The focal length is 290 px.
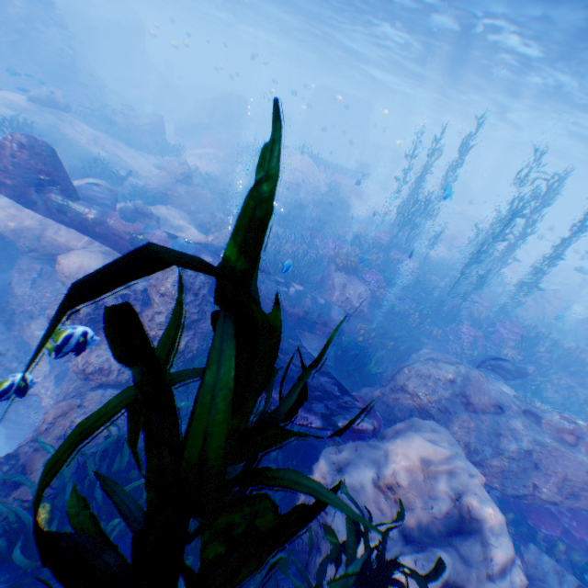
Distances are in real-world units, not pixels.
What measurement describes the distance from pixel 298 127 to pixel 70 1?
27601mm

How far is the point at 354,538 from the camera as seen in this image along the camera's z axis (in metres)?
2.25

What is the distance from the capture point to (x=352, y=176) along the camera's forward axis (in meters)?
30.2

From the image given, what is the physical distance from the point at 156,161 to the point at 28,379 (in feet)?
68.0

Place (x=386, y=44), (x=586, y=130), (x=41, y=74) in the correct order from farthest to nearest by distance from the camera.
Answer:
(x=586, y=130) > (x=386, y=44) > (x=41, y=74)

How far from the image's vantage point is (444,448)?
5.47 m

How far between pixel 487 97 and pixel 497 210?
18.6 metres

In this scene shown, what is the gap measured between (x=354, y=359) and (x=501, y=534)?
504 centimetres

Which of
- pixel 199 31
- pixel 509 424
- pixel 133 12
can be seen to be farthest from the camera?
pixel 199 31

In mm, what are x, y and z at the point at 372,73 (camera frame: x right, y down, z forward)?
(9160, -25657, 34281)

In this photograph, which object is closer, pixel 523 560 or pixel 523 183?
pixel 523 560

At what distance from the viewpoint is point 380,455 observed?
555cm

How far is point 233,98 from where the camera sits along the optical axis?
32312mm

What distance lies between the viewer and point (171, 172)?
15.8m

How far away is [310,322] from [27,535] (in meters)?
7.80

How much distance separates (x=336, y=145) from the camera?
44.1 m

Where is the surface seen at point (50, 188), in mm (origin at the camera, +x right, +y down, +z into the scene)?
(-6490, -2809, 7852)

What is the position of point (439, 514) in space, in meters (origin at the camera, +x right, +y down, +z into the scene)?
(2.41, 3.65, 4.86)

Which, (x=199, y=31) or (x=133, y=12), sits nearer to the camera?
(x=133, y=12)

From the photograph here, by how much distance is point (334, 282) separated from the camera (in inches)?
492

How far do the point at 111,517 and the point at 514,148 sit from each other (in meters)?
63.6

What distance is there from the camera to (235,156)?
22.7 metres

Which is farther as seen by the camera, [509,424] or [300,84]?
[300,84]
